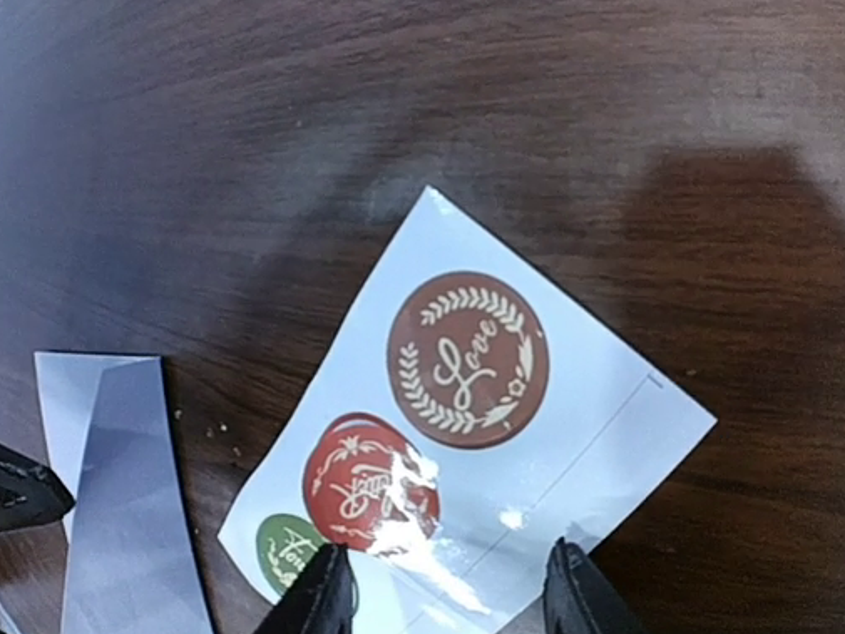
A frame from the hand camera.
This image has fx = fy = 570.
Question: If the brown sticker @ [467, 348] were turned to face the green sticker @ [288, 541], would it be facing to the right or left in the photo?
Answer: left

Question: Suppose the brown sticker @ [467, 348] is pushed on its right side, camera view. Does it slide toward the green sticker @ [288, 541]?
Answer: yes

